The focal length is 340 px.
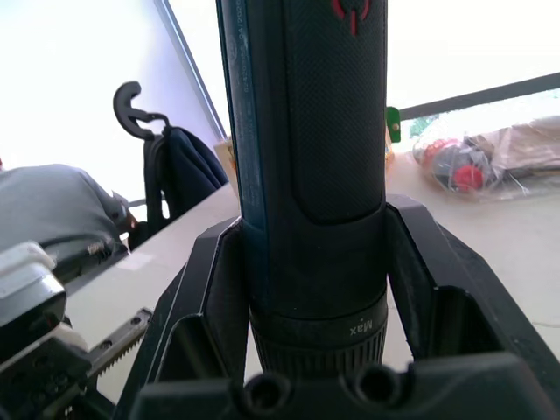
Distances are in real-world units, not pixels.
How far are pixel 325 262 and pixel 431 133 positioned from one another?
496mm

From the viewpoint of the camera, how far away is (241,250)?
8.7 cm

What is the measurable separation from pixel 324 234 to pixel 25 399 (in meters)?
0.144

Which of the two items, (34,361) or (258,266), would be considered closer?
(258,266)

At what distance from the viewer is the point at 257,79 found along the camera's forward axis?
66 mm

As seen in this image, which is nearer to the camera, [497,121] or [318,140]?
[318,140]

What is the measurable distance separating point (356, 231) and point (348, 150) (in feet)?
0.060

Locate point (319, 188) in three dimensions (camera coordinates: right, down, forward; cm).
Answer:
(0.8, -0.4, 7.1)

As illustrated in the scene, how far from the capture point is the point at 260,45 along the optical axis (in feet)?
0.209

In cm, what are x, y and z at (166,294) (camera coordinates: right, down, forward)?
(-2.3, 1.8, 6.8)

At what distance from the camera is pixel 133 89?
943mm

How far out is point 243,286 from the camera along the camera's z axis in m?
0.088

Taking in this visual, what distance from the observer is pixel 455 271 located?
0.200 feet

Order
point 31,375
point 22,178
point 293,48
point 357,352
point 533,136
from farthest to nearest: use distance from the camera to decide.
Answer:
point 22,178 > point 533,136 > point 31,375 > point 357,352 > point 293,48

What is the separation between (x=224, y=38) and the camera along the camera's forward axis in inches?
2.74

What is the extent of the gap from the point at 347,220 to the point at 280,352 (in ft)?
0.129

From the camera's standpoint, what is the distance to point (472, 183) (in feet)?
1.360

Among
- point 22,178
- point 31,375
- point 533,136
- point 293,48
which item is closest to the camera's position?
point 293,48

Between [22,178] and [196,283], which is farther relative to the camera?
[22,178]

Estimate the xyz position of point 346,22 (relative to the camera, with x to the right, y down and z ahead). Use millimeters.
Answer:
(12, -34, 63)

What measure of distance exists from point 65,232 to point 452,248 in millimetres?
1089

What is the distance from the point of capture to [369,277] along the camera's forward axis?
0.081 meters
